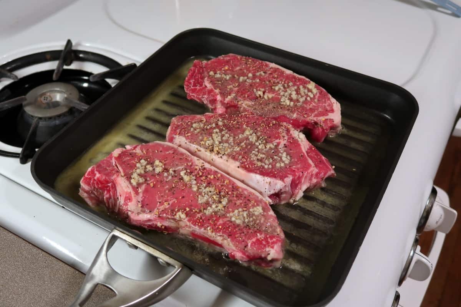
Check the length of the gas burner cap. (in millimeters) Use a full sentence. The object referred to as the gas burner cap is roughly 60 millimetres long.
Estimate the actual length of the raw steak at (184, 200). (in millimeters) Use a full sentence. The longest side of the raw steak at (184, 200) is approximately 192 millimetres.
How far is the gas burner cap from where the picture was taken in millimeters? Tell me briefly. The gas burner cap sits 619 millimetres from the camera.
how far is the raw steak at (184, 200) from the white control knob at (441, 214) in real life
(in millimeters) Use a full sentence. Measured point to point, the white control knob at (441, 214) and the raw steak at (184, 200) are 263 millimetres apart.
